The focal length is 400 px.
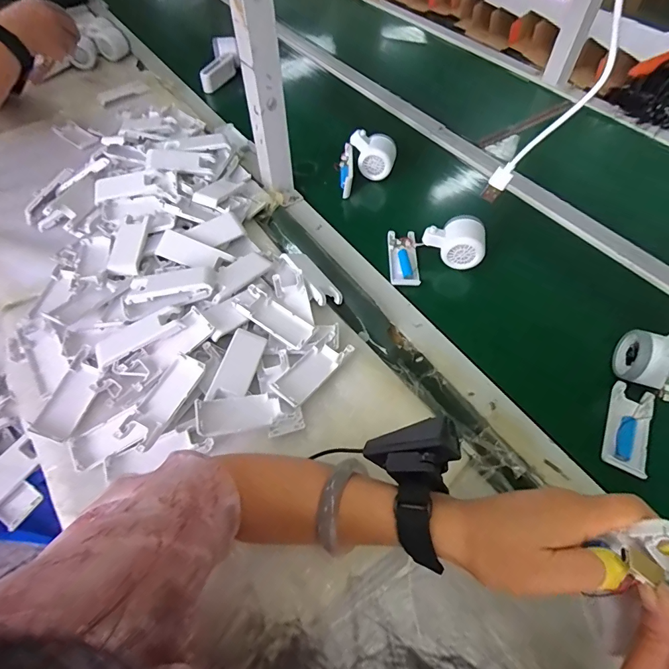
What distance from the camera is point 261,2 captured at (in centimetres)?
46.3

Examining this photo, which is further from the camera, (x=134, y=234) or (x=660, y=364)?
(x=134, y=234)

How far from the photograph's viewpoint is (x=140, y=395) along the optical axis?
1.409ft

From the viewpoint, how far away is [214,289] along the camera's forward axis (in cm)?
48.7

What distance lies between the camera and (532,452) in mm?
421

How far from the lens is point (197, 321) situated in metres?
0.46

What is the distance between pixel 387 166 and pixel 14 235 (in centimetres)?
61.8

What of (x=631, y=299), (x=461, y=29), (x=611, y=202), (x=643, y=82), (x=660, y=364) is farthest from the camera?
(x=461, y=29)

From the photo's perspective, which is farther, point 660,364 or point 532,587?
point 660,364

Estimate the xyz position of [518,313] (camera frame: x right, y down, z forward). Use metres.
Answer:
(0.265, -0.030, 0.580)

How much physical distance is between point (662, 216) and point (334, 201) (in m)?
0.57

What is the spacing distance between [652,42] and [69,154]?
1232mm

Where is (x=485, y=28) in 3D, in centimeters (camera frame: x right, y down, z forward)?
(37.8, -76.9, 100.8)

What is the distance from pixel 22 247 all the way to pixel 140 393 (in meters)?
0.40

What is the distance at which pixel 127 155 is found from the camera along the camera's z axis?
2.154 feet

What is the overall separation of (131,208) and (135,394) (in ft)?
1.01

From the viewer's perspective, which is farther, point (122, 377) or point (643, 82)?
point (643, 82)

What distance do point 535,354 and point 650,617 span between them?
37.9 centimetres

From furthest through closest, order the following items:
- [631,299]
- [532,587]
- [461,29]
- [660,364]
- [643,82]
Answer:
[461,29], [643,82], [631,299], [660,364], [532,587]

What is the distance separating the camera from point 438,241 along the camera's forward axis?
0.56 metres

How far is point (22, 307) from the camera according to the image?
1.688 feet

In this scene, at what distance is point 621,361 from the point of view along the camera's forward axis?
0.46m

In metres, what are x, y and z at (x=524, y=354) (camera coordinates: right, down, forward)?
(0.273, 0.029, 0.576)
